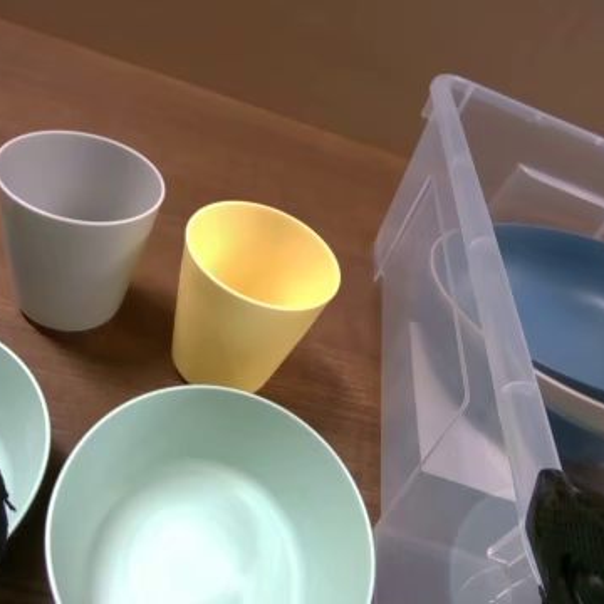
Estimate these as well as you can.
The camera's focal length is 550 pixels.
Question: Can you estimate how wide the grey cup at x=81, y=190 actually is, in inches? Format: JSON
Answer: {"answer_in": 2.7}

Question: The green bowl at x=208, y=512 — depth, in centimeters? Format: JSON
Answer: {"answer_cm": 24.3}

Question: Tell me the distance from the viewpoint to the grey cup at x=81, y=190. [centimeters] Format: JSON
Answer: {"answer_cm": 29.4}

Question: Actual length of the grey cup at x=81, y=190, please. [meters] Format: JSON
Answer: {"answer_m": 0.100}

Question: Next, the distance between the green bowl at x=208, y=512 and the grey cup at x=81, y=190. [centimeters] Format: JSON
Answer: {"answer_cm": 17.9}

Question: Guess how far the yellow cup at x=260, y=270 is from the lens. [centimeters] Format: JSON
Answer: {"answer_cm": 30.0}

